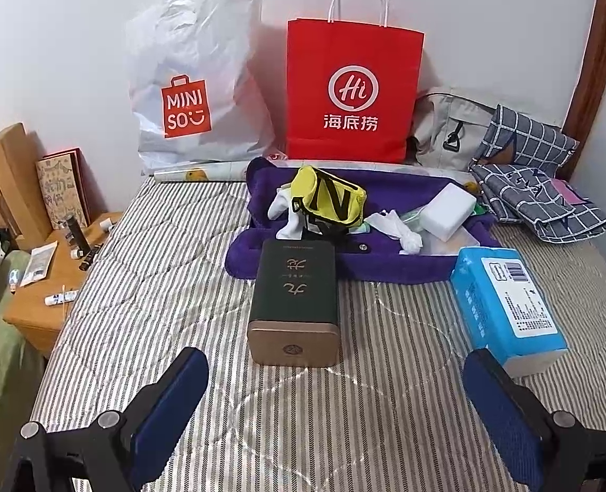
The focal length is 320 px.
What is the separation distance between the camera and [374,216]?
1.496ft

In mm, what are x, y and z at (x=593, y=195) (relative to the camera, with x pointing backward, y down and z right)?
(-563, -141, 725)

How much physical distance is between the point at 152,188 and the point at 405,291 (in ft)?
1.53

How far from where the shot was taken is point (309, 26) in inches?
17.05

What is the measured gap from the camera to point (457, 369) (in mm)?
294

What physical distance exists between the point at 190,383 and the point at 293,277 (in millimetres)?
218

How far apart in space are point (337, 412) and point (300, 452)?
0.172 ft

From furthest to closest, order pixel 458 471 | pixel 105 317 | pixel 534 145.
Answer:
1. pixel 534 145
2. pixel 105 317
3. pixel 458 471

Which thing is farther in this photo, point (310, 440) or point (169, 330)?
point (169, 330)

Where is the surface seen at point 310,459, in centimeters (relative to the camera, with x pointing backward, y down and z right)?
(-23.6, 18.4, 0.2)

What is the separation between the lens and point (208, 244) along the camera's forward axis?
1.441 ft

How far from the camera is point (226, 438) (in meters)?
0.25

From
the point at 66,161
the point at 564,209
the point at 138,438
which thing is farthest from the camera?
the point at 66,161

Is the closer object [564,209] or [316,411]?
[316,411]

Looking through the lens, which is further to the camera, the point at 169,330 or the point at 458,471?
the point at 169,330

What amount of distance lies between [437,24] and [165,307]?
0.69 metres

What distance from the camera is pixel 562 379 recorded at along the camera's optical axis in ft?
0.88

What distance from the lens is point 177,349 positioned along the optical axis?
12.38 inches

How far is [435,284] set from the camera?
0.39 meters

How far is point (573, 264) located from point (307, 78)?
564mm

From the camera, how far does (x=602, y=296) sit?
0.36 metres

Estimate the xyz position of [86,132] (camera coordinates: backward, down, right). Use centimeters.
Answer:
(-63.9, -28.6, -54.8)

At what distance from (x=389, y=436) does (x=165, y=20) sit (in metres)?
0.63
